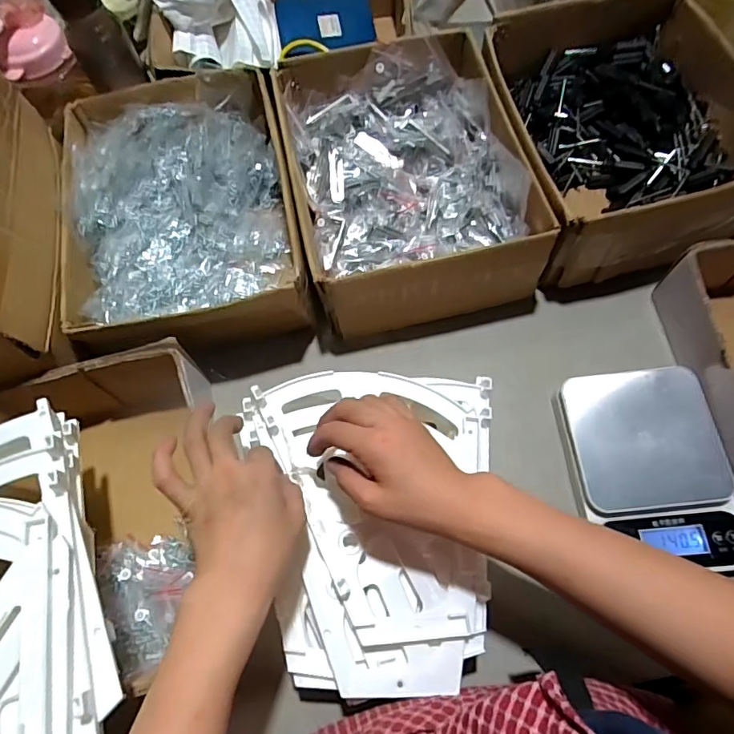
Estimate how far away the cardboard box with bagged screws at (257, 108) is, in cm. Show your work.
Edges: (192, 74), (192, 347)
True span ~ 32.0 cm
Span in pixels = 347 - 74 = 273 px
Focal length ~ 510 px
Distance = focal length * true span / span in pixels = 510 * 32.0 / 273 = 59.8 cm
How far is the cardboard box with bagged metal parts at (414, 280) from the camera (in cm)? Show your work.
Edges: (365, 45), (428, 323)
True span ~ 34.1 cm
Span in pixels = sqrt((428 - 365)**2 + (323 - 45)**2) = 285 px
Distance = focal length * true span / span in pixels = 510 * 34.1 / 285 = 61.0 cm
